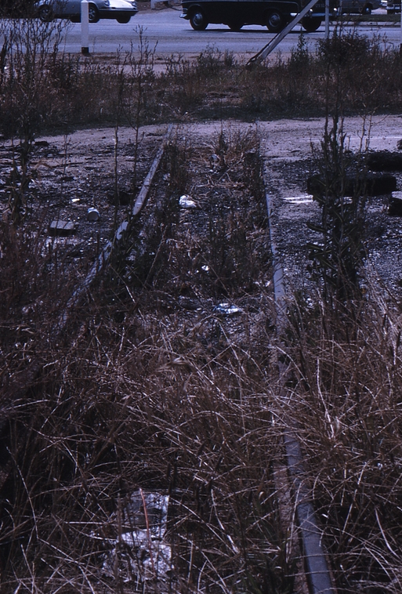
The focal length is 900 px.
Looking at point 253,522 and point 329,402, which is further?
point 329,402

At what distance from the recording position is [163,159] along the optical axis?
28.0ft

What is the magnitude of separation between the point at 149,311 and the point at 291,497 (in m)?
1.86

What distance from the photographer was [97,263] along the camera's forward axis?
465 cm

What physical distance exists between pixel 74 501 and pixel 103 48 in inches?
791

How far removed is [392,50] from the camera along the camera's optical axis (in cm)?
1570

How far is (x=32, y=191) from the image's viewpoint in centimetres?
656

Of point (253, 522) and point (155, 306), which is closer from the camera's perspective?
point (253, 522)

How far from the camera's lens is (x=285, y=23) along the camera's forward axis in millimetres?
28662

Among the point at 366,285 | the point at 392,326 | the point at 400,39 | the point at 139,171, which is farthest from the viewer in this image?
the point at 400,39

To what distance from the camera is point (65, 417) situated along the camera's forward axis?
129 inches

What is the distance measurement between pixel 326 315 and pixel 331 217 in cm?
97

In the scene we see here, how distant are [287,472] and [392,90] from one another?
11659 mm

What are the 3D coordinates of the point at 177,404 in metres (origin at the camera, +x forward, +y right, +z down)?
(3.39, -0.09, 0.40)

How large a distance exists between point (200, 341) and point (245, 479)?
1375 mm

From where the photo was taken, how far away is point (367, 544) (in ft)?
8.83

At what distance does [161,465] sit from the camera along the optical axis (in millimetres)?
3131

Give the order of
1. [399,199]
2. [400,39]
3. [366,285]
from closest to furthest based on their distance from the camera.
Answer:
[366,285] < [399,199] < [400,39]

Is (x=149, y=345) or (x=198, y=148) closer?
(x=149, y=345)

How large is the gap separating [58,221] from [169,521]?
3.33m

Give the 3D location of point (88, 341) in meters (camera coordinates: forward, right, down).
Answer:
(3.73, -0.47, 0.18)

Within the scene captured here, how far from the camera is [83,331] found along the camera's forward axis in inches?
144

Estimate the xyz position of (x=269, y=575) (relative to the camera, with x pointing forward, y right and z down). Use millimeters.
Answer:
(2497, 183, 753)
